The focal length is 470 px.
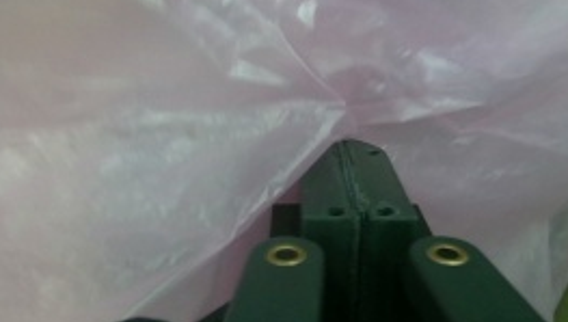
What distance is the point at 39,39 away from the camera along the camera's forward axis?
184 millimetres

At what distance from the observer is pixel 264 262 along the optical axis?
73mm

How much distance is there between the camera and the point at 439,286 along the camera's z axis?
0.214 feet

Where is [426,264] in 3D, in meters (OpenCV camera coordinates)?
(0.021, 0.015, 0.070)

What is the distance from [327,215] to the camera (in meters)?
0.083

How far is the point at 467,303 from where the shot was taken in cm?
6.1

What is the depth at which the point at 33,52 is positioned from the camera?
0.604 feet

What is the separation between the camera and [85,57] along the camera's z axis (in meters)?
0.183

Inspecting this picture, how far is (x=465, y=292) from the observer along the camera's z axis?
0.208 ft

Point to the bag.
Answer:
(167, 102)

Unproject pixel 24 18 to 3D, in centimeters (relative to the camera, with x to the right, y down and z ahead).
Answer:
(-10.1, -5.6, 18.4)
